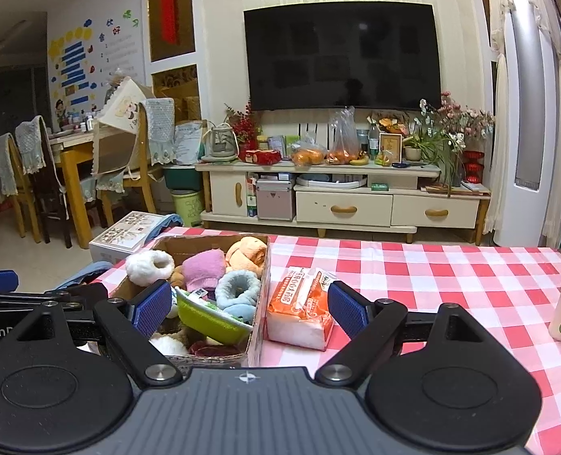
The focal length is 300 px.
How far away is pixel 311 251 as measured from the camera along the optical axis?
25.57 inches

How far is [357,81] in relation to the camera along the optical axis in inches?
57.32

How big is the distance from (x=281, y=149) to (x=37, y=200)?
63.56 inches

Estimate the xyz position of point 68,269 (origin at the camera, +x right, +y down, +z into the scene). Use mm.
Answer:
(-1149, 248, 1341)

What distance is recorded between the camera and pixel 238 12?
1464 millimetres

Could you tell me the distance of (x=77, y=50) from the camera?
5.810ft

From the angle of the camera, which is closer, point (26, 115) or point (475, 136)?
point (475, 136)

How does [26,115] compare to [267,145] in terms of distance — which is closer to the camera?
[267,145]

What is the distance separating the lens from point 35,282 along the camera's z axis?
121.7 centimetres

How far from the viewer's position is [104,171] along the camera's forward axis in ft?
5.009

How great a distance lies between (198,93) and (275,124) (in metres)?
0.552

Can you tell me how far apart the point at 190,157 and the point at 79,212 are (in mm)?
768

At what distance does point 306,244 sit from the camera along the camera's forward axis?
26.88 inches

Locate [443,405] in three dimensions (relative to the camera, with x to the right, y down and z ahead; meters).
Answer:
(0.033, 0.035, 0.045)

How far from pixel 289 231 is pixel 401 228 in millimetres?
613

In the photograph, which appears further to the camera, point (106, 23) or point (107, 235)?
point (106, 23)

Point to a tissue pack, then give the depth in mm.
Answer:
[301, 308], 377 mm

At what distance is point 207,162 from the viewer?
1.639 metres
